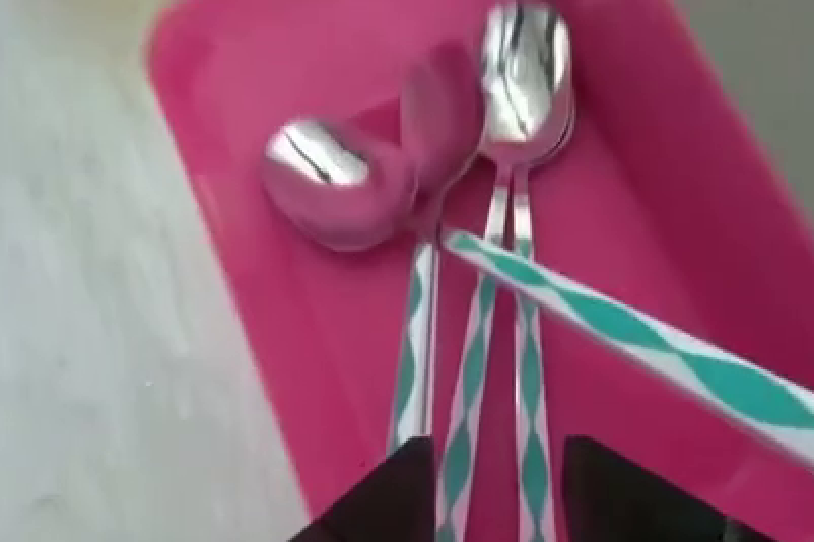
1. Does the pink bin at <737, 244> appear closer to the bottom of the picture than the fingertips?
No.
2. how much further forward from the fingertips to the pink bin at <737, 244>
~0.073 m.
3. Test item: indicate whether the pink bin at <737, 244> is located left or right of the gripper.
Right.
